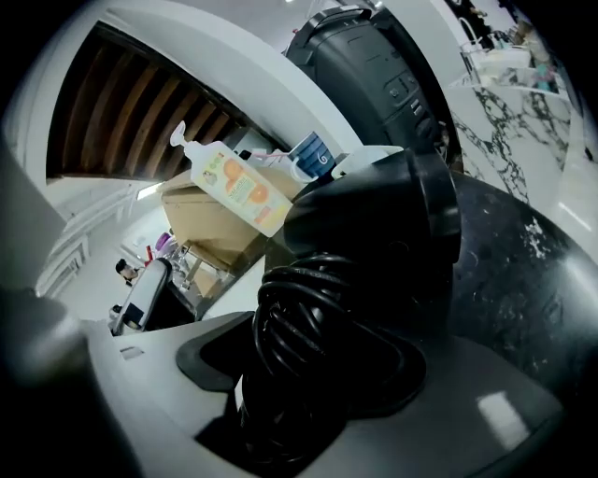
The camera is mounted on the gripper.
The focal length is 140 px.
The surface at (236, 272) is at a depth of 0.401 m.
Measured from the camera, the surface at (380, 132) is 0.550 m away.
The surface at (257, 239) sits 0.414 m from the camera.
The distance from the camera to the surface at (307, 160) is 0.254 m.
The depth gap between the surface at (178, 225) and the farther surface at (200, 248) is 0.063 m.
The surface at (176, 236) lies at roughly 0.356 m from the camera.
